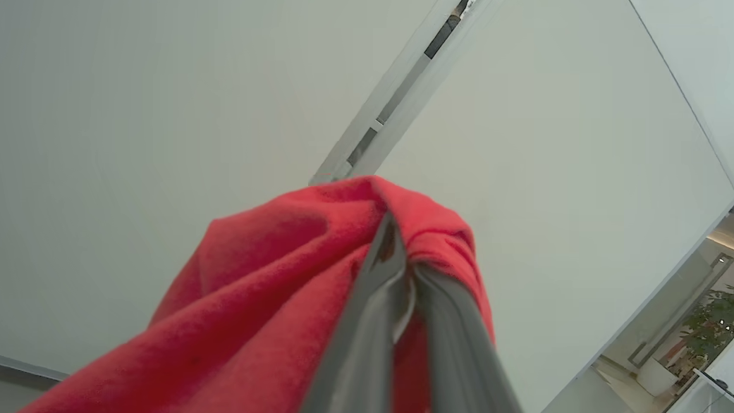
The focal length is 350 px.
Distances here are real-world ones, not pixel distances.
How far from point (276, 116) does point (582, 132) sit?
598 millimetres

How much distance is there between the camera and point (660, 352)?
395.0cm

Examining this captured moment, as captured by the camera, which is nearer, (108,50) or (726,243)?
(108,50)

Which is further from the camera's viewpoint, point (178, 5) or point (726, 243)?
point (726, 243)

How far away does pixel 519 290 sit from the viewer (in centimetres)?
81.9

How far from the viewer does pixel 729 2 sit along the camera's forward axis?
0.61 metres

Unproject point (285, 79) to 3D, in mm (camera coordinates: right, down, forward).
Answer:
(-122, -192, 525)

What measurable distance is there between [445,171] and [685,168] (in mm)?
660

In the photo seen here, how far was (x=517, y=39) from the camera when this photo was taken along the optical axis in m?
0.56

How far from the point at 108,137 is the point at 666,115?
1.06 meters

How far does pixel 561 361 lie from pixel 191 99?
1141 mm

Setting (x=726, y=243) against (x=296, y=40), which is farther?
(x=726, y=243)

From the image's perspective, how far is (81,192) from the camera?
20.91 inches

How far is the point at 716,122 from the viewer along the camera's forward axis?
2.421 ft

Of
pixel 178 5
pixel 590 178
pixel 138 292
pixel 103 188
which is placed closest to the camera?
pixel 178 5

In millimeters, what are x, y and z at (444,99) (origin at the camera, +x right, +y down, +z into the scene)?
(135, -187, 583)

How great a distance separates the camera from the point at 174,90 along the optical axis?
50.0 centimetres

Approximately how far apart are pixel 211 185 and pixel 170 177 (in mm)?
59

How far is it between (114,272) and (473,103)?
67.0 centimetres

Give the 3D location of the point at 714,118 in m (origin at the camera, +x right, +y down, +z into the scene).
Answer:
(0.841, -0.211, 0.730)

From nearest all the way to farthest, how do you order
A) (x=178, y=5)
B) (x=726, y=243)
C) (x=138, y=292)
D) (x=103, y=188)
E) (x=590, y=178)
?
(x=178, y=5)
(x=103, y=188)
(x=138, y=292)
(x=590, y=178)
(x=726, y=243)

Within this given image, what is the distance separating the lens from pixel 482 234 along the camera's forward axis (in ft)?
2.35

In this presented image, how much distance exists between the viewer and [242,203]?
0.59m
